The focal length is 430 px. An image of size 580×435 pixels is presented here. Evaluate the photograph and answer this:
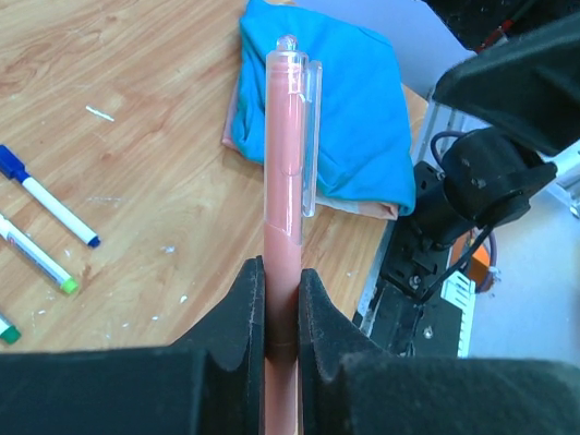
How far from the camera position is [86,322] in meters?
0.29

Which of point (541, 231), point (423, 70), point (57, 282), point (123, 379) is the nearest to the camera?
point (123, 379)

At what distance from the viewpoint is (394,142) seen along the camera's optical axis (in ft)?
1.64

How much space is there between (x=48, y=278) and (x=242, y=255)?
0.494ft

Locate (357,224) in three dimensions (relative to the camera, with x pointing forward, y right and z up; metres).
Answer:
(0.455, 0.071, -0.007)

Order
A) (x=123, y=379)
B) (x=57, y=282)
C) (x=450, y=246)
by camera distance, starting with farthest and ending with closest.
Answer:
(x=450, y=246) > (x=57, y=282) > (x=123, y=379)

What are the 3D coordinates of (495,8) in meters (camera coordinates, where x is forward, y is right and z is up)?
(0.199, 0.096, 0.098)

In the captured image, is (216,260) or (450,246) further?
(450,246)

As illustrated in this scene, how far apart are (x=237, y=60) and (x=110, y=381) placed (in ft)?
1.68

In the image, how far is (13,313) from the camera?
27.3 centimetres

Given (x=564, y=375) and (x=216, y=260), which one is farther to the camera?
(x=216, y=260)

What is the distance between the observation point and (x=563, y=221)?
0.66 meters

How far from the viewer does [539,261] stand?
1.873 ft

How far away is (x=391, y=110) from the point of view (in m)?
0.54

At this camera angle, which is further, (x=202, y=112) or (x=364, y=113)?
(x=364, y=113)

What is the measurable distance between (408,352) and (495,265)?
0.657 feet

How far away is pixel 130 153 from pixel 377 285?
0.27 meters

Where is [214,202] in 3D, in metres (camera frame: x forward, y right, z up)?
(0.388, -0.069, 0.014)

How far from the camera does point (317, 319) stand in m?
0.09

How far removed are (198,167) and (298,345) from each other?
0.34 metres

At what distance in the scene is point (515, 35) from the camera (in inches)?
8.15

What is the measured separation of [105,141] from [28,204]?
8.6 cm

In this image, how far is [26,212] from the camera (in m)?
0.31
